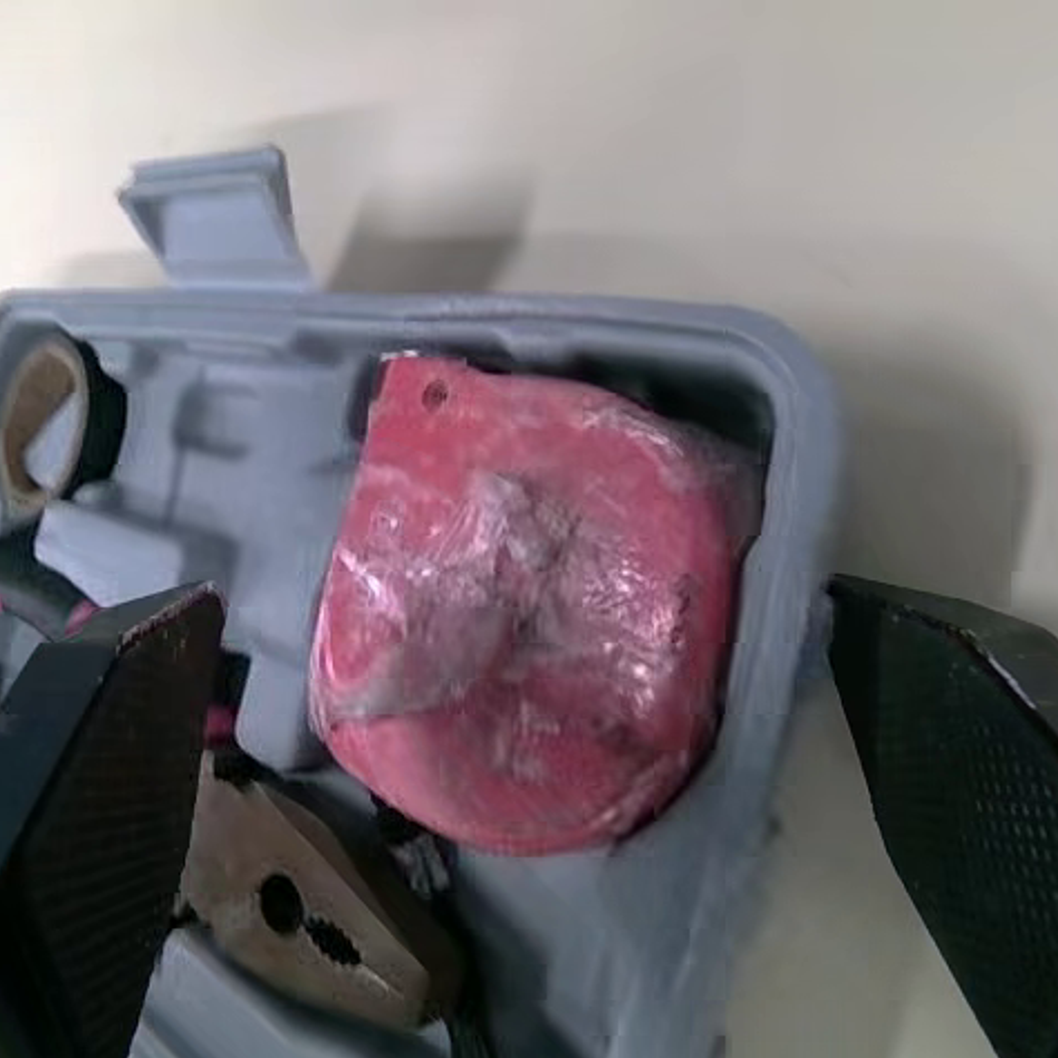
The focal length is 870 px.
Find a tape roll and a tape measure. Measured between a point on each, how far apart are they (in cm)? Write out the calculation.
Tape roll: at (39, 411), depth ≈ 20.1 cm
Tape measure: at (530, 603), depth ≈ 9.8 cm
Offset in the image plane ≈ 11.1 cm
Depth offset = 20.1 - 9.8 = 10.3 cm
Distance = √(offset in the image plane² + depth offset²) = √(11.1² + 10.3²) = 15.1 cm
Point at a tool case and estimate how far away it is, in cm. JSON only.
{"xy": [393, 340], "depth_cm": 12.5}
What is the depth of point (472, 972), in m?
0.117
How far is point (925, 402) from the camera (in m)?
0.092
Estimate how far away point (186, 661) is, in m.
0.093
